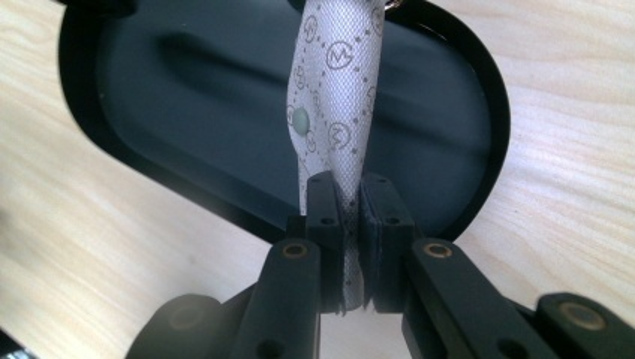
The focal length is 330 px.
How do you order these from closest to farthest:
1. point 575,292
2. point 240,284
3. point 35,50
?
point 575,292 < point 240,284 < point 35,50

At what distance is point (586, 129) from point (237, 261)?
0.728ft

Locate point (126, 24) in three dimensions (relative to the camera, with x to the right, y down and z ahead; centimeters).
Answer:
(-14.4, -11.7, 24.5)

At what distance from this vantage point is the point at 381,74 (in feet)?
0.64

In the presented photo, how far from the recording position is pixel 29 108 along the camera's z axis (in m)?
0.27

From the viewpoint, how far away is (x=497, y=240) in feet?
0.60

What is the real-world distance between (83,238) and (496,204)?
0.30m

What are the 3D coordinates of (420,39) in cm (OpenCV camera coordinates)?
(6.0, -8.1, 18.9)

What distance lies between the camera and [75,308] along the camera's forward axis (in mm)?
263

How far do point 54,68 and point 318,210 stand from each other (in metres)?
0.30

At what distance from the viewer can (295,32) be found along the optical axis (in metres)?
0.21

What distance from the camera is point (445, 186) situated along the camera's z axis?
189mm

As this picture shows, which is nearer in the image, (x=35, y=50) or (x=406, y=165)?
(x=406, y=165)

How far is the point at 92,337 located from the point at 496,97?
338 mm

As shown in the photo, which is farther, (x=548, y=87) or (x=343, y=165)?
(x=548, y=87)

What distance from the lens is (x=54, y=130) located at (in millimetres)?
266

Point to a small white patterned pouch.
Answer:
[330,105]

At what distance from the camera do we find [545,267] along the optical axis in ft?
0.58
